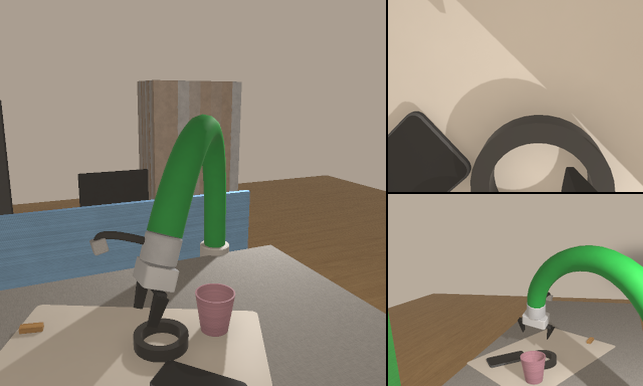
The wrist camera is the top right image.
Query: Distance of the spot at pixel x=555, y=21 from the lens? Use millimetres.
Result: ~196 millimetres
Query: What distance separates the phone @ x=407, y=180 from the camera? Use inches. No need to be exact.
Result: ~9 inches
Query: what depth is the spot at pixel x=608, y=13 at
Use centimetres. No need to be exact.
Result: ~19 centimetres
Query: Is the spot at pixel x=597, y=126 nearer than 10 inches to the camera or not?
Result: Yes
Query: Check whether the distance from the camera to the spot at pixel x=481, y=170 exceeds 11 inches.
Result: No
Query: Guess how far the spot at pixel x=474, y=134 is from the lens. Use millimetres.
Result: ~217 millimetres
